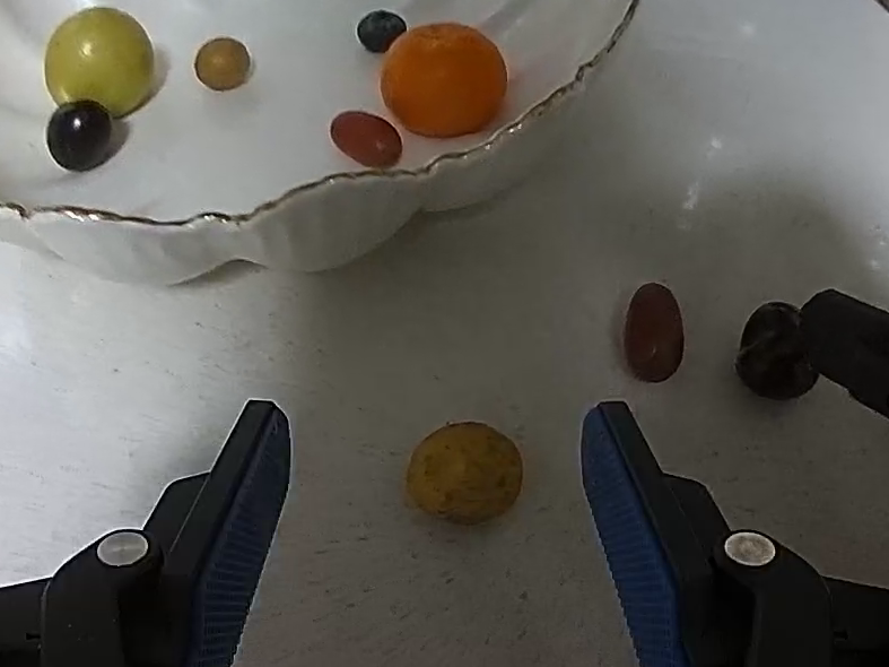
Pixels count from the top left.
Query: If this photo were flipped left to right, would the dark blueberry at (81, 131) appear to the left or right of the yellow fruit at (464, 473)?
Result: right
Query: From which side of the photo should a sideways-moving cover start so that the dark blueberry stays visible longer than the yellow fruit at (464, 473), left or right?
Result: right
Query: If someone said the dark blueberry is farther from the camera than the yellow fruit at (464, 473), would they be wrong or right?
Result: right
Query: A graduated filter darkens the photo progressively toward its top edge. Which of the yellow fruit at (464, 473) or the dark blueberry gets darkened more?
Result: the dark blueberry
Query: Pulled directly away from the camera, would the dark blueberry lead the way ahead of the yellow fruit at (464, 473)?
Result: yes
